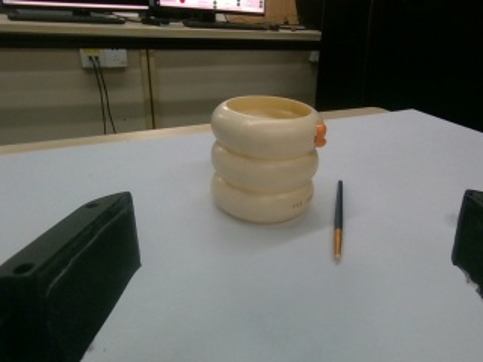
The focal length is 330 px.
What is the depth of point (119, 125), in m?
1.476
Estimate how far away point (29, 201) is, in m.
0.315
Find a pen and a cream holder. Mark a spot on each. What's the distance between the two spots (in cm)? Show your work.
Pen: pixel (338, 192), depth ≈ 36.0 cm
Cream holder: pixel (267, 128), depth ≈ 26.0 cm
Offset in the image plane ≈ 9.6 cm
Depth offset = 36.0 - 26.0 = 10.0 cm
Distance = √(offset in the image plane² + depth offset²) = √(9.6² + 10.0²) = 13.9 cm
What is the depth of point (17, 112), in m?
1.246
